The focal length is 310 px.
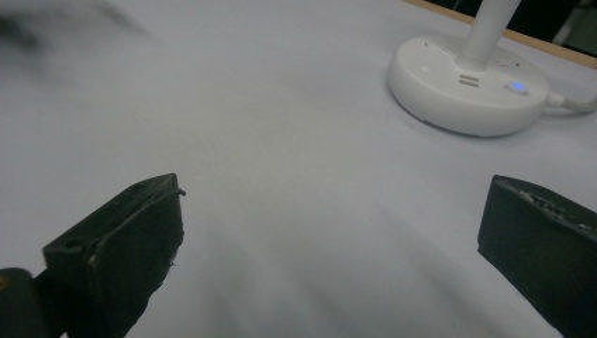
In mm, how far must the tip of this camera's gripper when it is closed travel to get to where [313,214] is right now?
59

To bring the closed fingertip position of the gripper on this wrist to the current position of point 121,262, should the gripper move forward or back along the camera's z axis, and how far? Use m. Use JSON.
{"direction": "back", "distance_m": 0.051}

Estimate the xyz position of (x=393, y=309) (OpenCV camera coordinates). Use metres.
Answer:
(0.043, 0.063, 0.136)

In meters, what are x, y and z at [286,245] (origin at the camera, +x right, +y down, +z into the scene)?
(-0.006, 0.039, 0.155)

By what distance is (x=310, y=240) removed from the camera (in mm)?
158

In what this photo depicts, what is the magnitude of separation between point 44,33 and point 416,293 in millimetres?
386

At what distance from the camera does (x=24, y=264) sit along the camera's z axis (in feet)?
0.449

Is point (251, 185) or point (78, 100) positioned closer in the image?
point (251, 185)

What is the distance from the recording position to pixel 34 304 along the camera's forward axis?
0.163 feet

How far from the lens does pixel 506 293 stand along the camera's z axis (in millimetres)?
143

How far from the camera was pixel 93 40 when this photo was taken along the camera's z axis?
0.292 meters

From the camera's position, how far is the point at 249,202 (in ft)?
0.563

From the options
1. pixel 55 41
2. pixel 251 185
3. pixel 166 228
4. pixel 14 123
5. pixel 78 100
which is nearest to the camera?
pixel 166 228

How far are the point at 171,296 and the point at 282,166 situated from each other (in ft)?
0.308

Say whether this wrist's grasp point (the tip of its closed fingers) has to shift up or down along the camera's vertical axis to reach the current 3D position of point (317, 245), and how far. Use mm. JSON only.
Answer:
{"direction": "down", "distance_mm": 33}

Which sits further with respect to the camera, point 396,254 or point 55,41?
point 55,41

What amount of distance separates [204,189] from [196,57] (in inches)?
6.35

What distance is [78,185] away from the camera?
0.173 m

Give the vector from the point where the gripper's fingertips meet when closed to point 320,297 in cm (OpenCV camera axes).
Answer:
(0.1, 5.2, 2.5)

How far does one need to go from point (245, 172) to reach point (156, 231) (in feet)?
0.377

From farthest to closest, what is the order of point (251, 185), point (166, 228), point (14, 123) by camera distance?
point (14, 123) > point (251, 185) > point (166, 228)

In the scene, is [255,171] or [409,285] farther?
[255,171]

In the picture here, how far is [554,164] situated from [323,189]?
0.165 metres

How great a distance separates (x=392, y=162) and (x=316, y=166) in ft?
0.167

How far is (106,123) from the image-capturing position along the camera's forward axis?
210mm

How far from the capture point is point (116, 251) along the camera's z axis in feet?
0.198

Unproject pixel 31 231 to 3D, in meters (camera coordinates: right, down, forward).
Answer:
(-0.132, 0.031, 0.151)
